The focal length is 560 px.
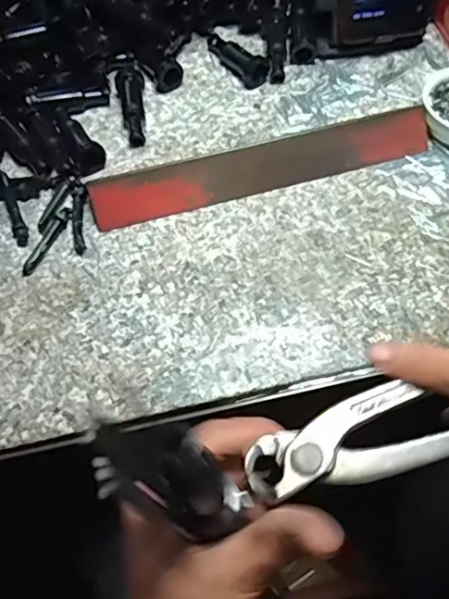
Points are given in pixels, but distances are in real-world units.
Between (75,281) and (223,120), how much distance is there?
7.33 inches

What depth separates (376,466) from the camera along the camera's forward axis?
23.1 cm

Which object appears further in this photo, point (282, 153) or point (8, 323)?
point (282, 153)

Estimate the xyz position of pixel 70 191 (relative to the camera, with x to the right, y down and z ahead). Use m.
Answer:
(-0.115, -0.081, 0.423)

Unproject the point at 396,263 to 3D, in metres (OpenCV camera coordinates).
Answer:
(0.120, -0.025, 0.393)

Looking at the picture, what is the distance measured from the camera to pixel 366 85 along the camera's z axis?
48.6 cm

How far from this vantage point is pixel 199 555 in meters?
0.217

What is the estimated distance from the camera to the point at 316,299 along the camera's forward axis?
0.379 m

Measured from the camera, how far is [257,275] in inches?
15.31

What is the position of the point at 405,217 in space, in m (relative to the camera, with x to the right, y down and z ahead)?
(0.133, -0.060, 0.413)

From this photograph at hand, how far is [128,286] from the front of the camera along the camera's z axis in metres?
0.386

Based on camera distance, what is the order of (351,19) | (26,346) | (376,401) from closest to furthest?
(376,401)
(26,346)
(351,19)

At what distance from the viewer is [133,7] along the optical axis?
472 mm

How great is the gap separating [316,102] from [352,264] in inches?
6.49

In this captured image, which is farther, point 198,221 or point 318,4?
point 318,4

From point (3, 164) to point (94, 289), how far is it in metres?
0.145

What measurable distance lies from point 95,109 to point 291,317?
0.252m

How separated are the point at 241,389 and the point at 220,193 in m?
0.152

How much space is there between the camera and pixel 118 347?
1.193ft

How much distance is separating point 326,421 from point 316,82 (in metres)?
0.353

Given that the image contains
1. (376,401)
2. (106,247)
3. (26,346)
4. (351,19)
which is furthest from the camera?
(351,19)

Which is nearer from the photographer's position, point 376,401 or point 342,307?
point 376,401

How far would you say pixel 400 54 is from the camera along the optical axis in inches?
19.98
